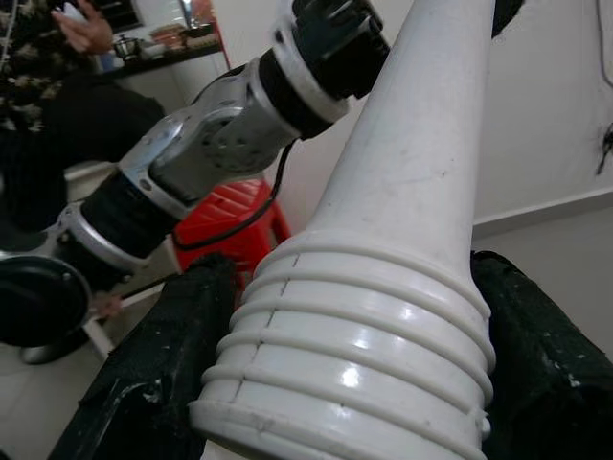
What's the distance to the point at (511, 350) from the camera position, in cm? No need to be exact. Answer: 7
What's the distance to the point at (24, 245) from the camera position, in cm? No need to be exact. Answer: 25
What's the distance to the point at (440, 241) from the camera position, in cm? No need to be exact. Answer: 7
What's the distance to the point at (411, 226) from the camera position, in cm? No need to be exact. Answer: 7
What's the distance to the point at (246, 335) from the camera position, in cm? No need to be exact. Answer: 6
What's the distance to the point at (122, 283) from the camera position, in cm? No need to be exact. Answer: 28
